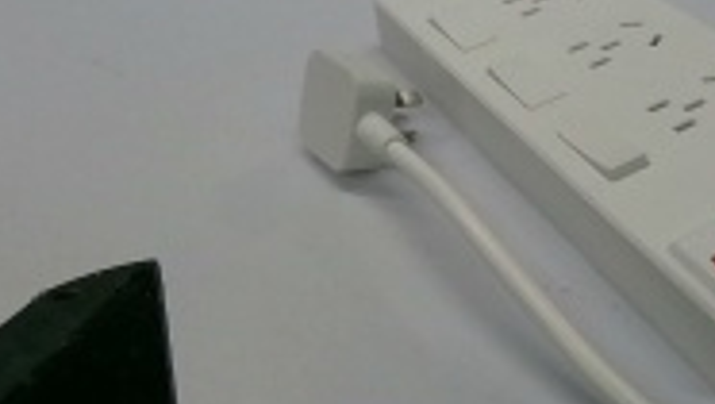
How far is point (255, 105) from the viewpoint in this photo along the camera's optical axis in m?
0.342

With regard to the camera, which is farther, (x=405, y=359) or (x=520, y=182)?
(x=520, y=182)

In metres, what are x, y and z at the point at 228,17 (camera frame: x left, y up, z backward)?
(0.058, 0.085, -0.403)

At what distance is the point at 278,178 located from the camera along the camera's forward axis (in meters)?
0.304

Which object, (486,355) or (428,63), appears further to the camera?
(428,63)

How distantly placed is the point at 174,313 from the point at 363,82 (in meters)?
0.093

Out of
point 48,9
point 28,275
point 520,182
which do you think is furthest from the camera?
point 48,9

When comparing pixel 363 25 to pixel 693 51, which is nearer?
pixel 693 51

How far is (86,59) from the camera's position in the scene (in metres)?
0.396

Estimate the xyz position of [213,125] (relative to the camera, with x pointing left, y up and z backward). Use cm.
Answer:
(5.5, 3.0, -33.8)

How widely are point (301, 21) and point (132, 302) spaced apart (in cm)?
31.3

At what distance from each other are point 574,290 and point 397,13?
14.2 cm

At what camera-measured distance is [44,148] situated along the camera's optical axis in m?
0.348

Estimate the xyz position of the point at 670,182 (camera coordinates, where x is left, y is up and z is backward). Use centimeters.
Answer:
(-8.9, 0.6, -22.8)

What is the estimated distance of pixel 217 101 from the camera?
350 millimetres

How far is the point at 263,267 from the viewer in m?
0.271

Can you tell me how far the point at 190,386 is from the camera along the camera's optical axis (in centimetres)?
24.0

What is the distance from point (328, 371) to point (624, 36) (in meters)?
0.155

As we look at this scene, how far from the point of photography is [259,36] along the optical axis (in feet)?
1.259

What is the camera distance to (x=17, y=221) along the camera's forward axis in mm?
315

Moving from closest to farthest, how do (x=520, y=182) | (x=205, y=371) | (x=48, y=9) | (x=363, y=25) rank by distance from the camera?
1. (x=205, y=371)
2. (x=520, y=182)
3. (x=363, y=25)
4. (x=48, y=9)

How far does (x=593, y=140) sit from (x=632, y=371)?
72 mm

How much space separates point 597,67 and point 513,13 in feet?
0.163
